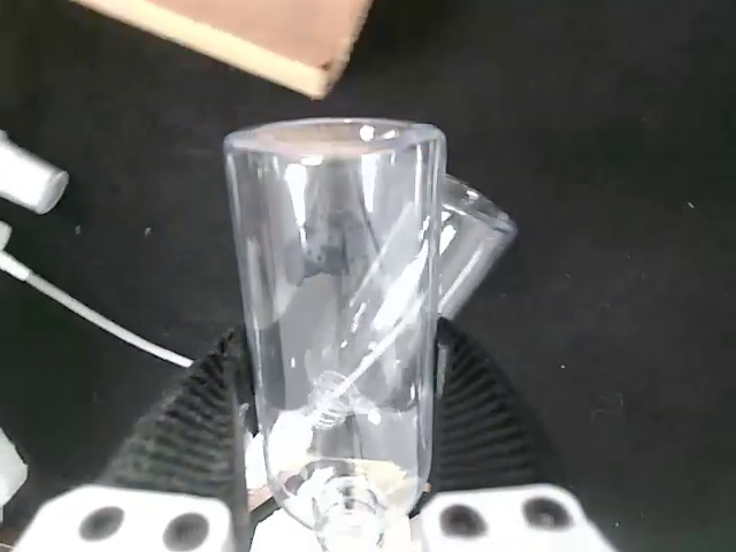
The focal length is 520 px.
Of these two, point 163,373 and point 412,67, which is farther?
point 163,373

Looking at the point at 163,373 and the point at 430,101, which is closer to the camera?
the point at 430,101

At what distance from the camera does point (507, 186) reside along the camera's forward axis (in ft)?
0.625

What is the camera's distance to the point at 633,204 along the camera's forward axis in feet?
0.623

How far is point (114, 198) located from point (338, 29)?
0.120m

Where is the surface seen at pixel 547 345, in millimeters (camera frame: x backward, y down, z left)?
(-216, 32, -77)

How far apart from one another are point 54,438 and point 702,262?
0.296 metres

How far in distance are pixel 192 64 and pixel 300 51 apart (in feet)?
0.227

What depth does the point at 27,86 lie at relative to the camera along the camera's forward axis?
188 mm

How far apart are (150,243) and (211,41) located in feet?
0.346

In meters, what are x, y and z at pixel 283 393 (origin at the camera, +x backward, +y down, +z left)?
(-0.113, 0.027, 0.017)

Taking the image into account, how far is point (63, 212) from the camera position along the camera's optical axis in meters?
0.207

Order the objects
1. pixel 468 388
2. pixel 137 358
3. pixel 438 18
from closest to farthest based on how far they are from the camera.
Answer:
pixel 468 388 < pixel 438 18 < pixel 137 358

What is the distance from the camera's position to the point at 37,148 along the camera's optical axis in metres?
0.197

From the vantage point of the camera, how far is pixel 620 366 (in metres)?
0.218

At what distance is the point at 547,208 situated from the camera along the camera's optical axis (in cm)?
19.3

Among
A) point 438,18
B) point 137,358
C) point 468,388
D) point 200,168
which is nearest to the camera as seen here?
point 468,388

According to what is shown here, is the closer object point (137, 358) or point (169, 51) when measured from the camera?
point (169, 51)

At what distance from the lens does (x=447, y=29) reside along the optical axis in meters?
0.171

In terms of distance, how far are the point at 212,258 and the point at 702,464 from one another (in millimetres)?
234

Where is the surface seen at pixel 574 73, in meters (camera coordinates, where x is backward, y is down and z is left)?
(-0.174, -0.065, -0.070)

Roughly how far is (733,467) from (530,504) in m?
0.219

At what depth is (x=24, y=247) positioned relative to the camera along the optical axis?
0.214 m
